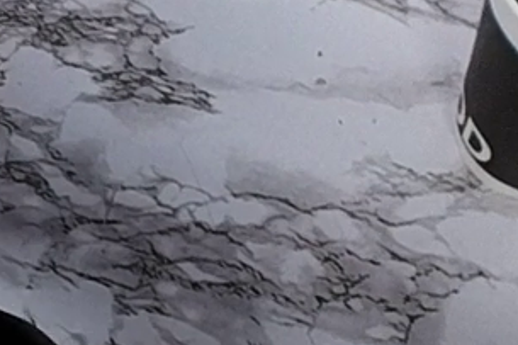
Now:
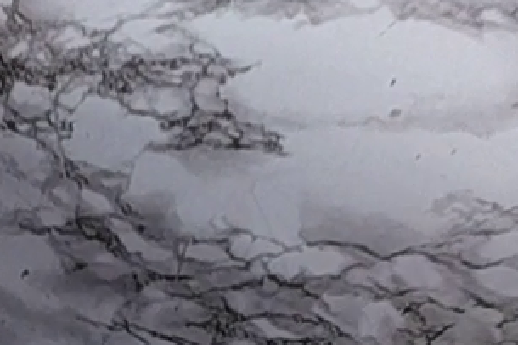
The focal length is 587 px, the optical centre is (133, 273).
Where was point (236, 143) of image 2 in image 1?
[167, 99]
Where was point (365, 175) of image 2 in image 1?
[290, 136]
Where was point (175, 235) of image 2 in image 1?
[104, 181]
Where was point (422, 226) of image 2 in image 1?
[341, 185]
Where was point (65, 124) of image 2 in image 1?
out of view
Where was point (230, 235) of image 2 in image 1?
[158, 183]
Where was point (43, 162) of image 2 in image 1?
out of view
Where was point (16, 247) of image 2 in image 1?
out of view
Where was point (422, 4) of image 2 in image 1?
out of view
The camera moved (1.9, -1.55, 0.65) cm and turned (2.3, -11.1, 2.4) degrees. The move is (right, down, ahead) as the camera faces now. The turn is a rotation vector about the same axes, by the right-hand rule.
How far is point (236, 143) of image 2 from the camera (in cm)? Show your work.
Match in image 1: (167, 99)
Lens distortion: too large to triangulate
Estimated depth ≈ 27.6 cm
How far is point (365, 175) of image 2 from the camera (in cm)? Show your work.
Match in image 1: (290, 136)
Lens distortion: too large to triangulate
Estimated depth ≈ 24.5 cm
